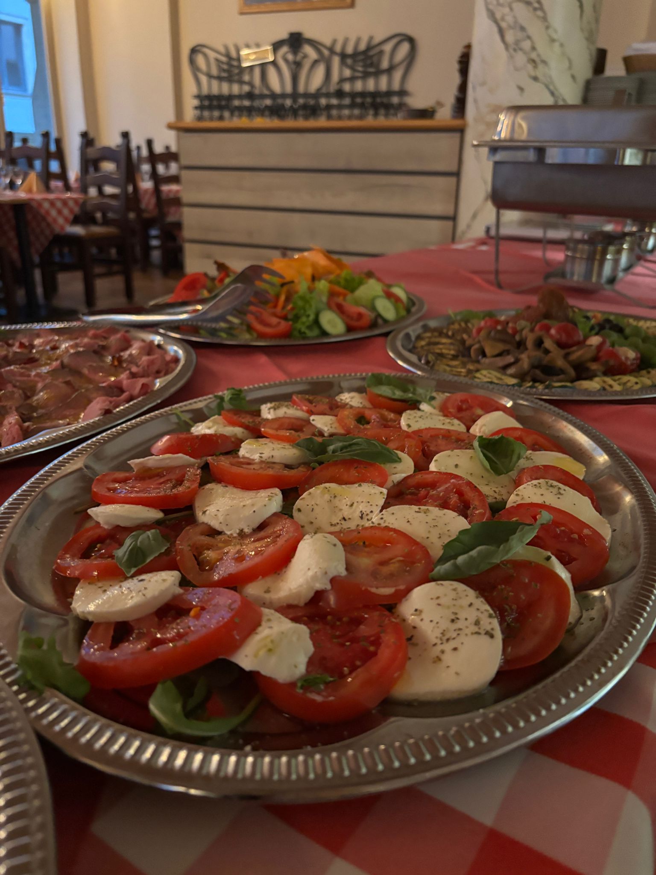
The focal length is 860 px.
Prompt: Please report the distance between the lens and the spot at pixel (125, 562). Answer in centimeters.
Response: Close to 57.2 centimeters.

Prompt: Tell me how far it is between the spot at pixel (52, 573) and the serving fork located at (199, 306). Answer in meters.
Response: About 0.573 meters.

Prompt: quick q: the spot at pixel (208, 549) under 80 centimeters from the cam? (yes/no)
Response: yes

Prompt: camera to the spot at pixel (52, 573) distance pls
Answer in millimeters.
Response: Looks like 607 millimeters.

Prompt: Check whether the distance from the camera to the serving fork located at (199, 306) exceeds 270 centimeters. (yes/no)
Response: no

